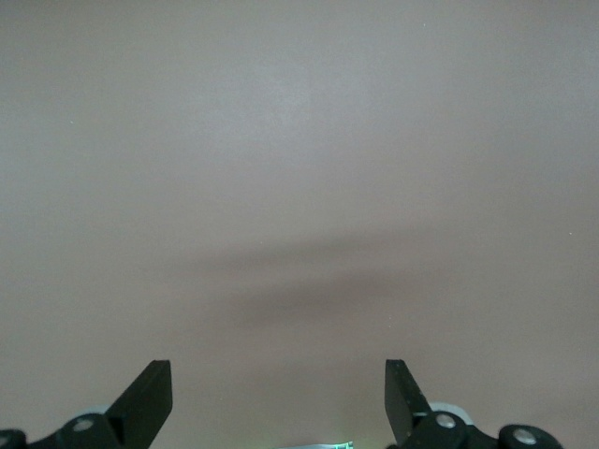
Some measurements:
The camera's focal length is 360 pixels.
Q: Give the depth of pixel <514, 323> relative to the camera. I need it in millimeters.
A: roughly 641 mm
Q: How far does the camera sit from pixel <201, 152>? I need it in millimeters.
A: roughly 579 mm
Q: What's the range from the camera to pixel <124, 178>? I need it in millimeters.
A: roughly 585 mm
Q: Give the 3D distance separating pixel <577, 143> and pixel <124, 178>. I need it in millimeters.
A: roughly 738 mm
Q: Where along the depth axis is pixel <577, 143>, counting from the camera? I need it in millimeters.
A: roughly 583 mm
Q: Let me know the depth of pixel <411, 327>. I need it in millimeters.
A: roughly 641 mm
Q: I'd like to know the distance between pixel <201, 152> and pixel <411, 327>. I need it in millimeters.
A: roughly 466 mm
